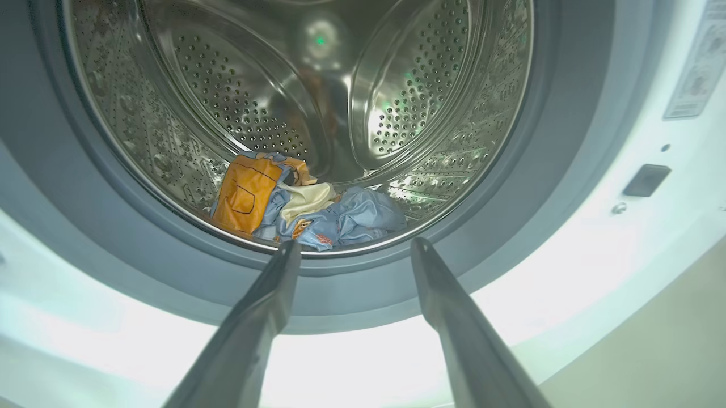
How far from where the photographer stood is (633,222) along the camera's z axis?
7.04 inches

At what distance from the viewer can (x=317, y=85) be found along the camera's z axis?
16.40 inches

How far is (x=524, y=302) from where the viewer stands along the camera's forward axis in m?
0.229

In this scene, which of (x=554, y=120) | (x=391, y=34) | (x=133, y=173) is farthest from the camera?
(x=391, y=34)

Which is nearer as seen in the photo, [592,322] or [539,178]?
[539,178]

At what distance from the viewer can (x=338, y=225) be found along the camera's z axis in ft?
1.106

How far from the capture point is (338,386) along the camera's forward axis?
286 millimetres

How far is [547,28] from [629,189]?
107mm

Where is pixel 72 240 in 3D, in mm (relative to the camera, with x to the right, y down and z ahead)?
(-154, 23, 141)

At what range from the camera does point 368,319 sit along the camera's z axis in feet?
0.741

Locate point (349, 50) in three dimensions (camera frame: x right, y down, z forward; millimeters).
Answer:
(-19, -203, 383)

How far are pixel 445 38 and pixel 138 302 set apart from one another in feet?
1.429

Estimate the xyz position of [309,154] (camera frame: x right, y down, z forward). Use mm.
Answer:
(-94, -77, 496)

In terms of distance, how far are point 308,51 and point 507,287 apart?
0.370 meters

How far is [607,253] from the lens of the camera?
0.638 feet

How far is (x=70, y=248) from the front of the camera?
14.3 centimetres

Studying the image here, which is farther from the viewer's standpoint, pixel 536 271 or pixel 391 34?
pixel 391 34

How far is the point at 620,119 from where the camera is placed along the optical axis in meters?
0.128

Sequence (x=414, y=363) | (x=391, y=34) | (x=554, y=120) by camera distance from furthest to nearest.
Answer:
(x=391, y=34) → (x=414, y=363) → (x=554, y=120)

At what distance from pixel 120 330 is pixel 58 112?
0.155 m

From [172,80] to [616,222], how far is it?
0.532 metres

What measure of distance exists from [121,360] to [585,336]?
41.1cm

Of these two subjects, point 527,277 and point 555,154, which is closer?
point 555,154
